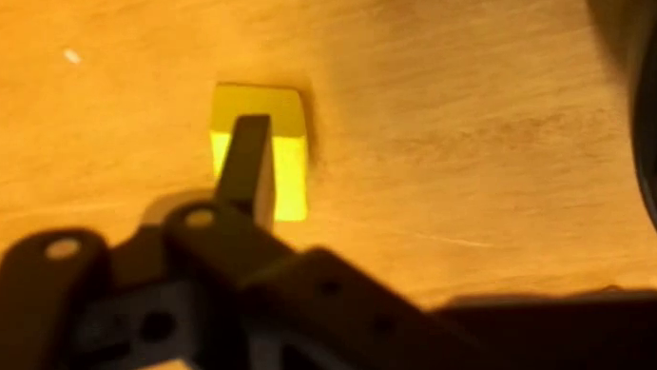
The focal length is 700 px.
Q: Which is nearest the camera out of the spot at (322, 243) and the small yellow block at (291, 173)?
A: small yellow block at (291, 173)
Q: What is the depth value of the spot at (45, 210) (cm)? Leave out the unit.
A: 28.2
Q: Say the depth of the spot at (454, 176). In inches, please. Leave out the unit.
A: 9.5
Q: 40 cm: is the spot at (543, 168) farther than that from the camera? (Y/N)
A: N.
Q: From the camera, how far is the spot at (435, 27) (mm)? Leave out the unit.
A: 210
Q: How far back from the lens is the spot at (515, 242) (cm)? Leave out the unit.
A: 25.3
